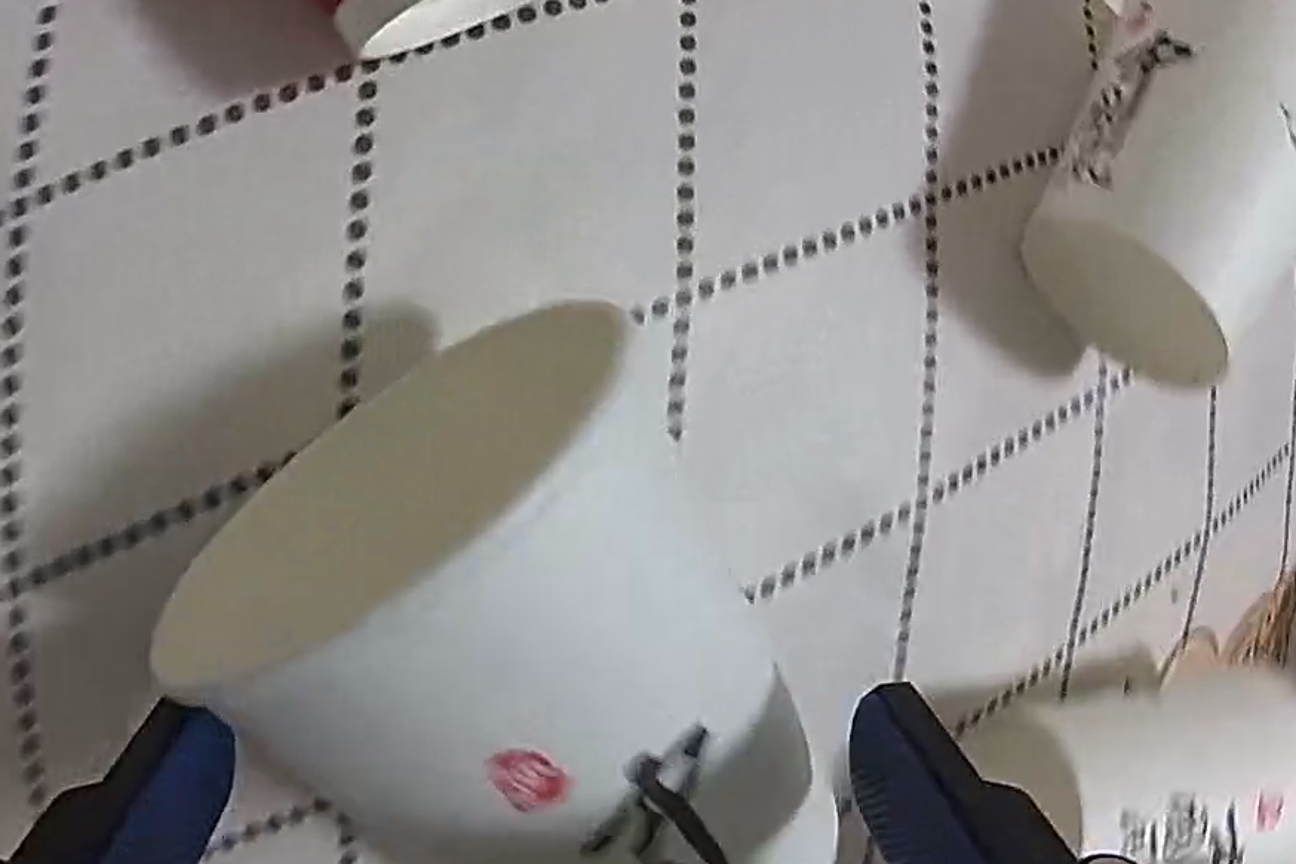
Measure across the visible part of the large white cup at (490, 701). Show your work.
Actual size ≈ 5.6 cm
Edge pixels: (302, 782), (741, 594)
Size in the image = √((741 - 302)² + (782 - 594)²) = 478 px
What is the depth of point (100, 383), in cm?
13.1
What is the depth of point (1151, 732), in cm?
15.2
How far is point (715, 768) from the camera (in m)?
0.10
